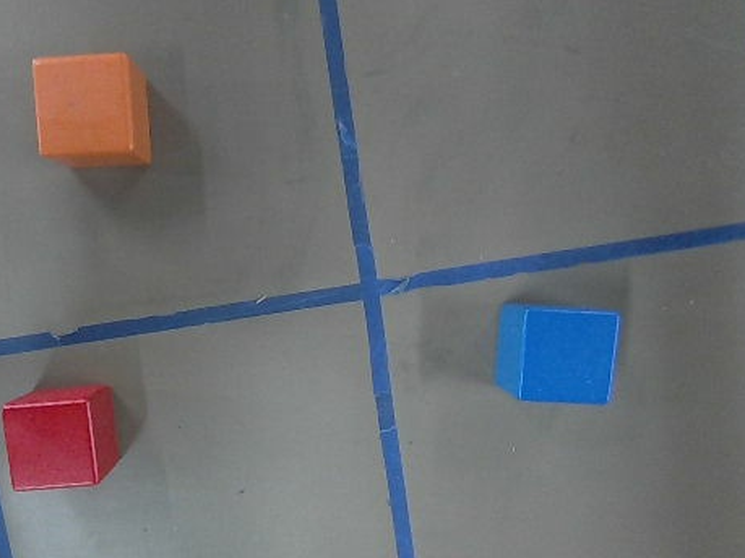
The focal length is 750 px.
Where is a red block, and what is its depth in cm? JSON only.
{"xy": [62, 437], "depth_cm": 40.6}
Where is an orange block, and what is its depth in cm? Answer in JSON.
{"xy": [91, 96], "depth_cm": 38.0}
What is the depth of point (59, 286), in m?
0.45
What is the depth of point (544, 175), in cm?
42.6
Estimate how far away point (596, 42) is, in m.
0.41
